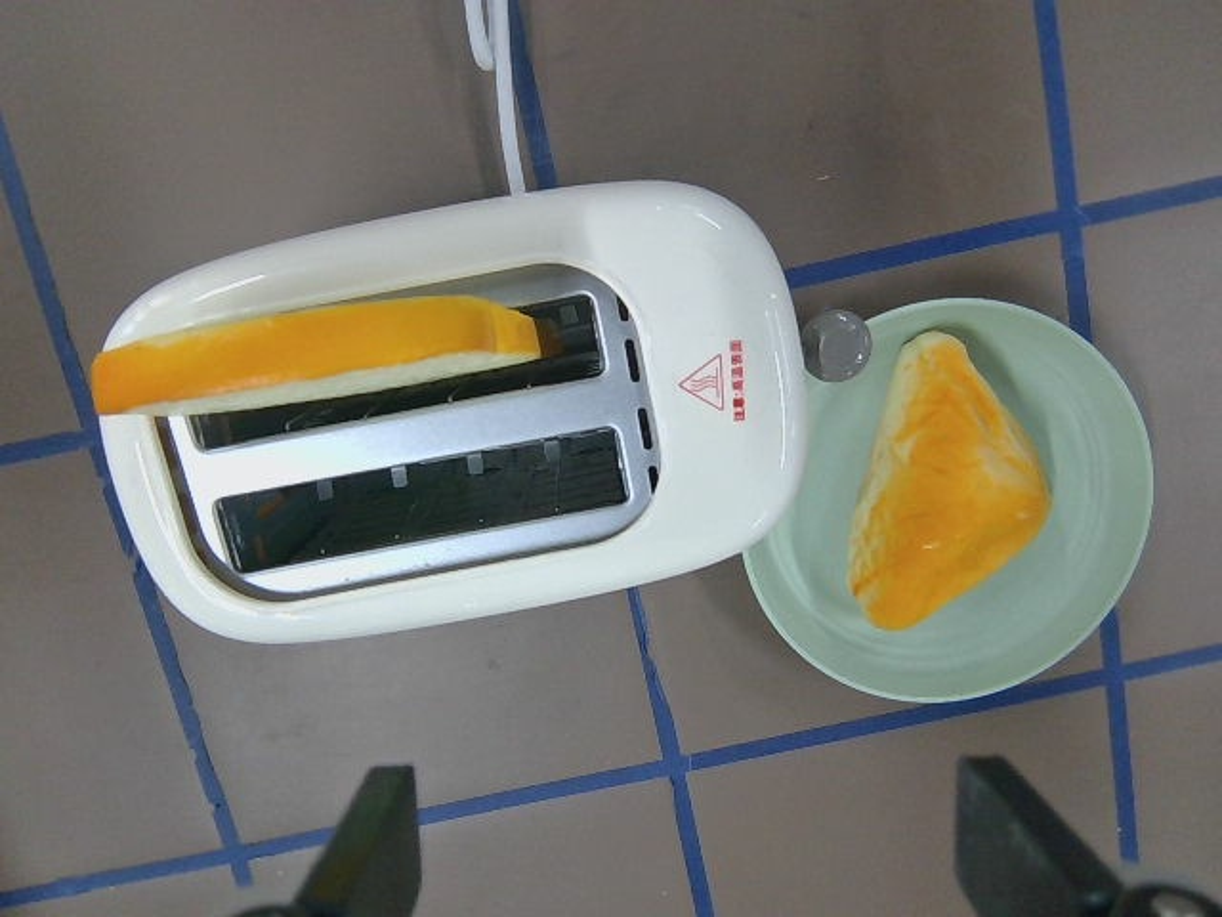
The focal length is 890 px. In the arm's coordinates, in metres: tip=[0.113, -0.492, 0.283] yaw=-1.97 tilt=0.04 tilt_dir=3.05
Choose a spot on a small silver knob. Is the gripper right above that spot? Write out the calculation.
Small silver knob: at (837, 346)
Spot straight below the gripper: (648, 579)
Gap right in the image ≈ 0.065 m
Gap up in the image ≈ 0.073 m
Image right, in the arm's axes = (cos(yaw), sin(yaw)) = (cos(-1.97), sin(-1.97)) = (-0.389, -0.921)
Image up, in the arm's axes = (-sin(yaw), cos(yaw)) = (0.921, -0.389)
Move = gap right * image right + gap up * image up = 0.065 * (-0.389, -0.921) + 0.073 * (0.921, -0.389) = (0.042, -0.088) m
Goal = tip + move = (0.113, -0.492) + (0.042, -0.088) = (0.155, -0.580) m
Distance to move = sqrt(0.042^2 + (-0.088)^2) = 0.098 m
Lined up (within 0.02 m)? 0.098 >= 0.02, so no
